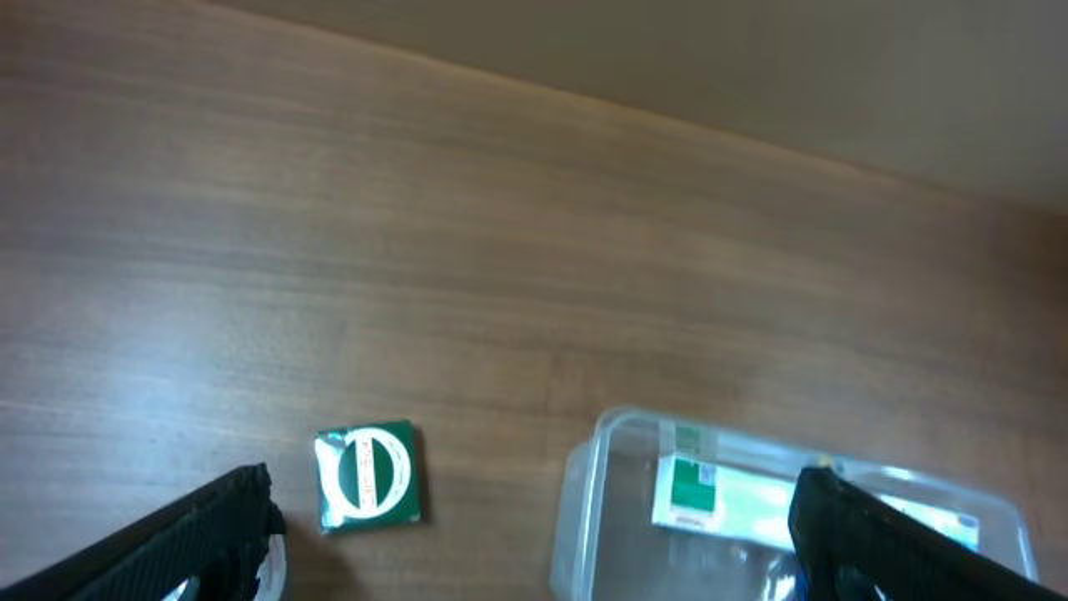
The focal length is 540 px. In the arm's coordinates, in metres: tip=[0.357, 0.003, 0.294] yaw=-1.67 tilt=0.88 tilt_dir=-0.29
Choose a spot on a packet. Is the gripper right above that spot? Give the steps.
Packet: at (369, 478)
Where the gripper would land: (430, 521)
Gap right in the picture ≈ -0.044 m
Gap up in the picture ≈ 0.025 m
Picture right, in the arm's axes = (cos(yaw), sin(yaw)) = (cos(-1.67), sin(-1.67)) = (-0.099, -0.995)
Picture up, in the arm's axes = (-sin(yaw), cos(yaw)) = (0.995, -0.099)
Move = gap right × picture right + gap up × picture up = -0.044 × (-0.099, -0.995) + 0.025 × (0.995, -0.099) = (0.029, 0.041) m
New position = tip + move = (0.357, 0.003) + (0.029, 0.041) = (0.386, 0.044) m
Distance to move = √(0.029² + 0.041²) = 0.050 m
Lined up (within 0.02 m)? 0.050 ≥ 0.02, so no
